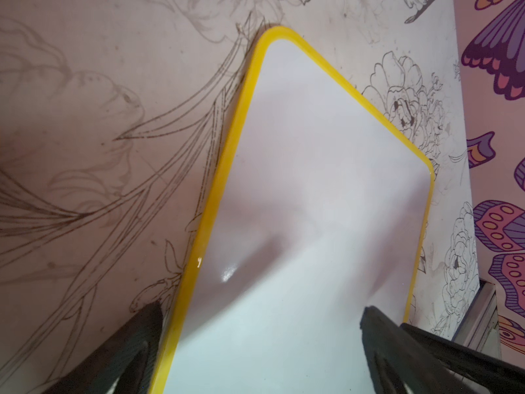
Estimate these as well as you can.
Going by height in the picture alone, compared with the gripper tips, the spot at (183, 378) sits lower.
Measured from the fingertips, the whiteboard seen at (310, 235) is 56 millimeters away.
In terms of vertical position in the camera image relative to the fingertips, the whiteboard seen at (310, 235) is further up.
